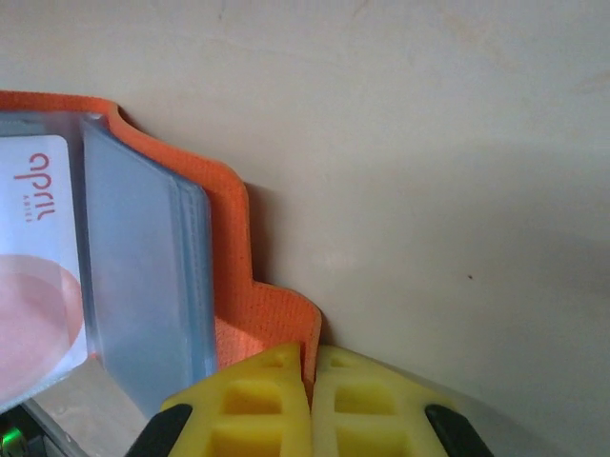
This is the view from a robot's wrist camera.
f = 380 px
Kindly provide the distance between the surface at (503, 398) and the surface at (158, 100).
10.7 centimeters
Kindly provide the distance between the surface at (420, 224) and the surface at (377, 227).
0.9 centimeters
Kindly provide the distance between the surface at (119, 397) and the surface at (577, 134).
19.3 centimeters
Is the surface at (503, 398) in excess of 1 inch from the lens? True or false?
True
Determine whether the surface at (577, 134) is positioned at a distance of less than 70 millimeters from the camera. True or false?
True
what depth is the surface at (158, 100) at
10.1 centimeters
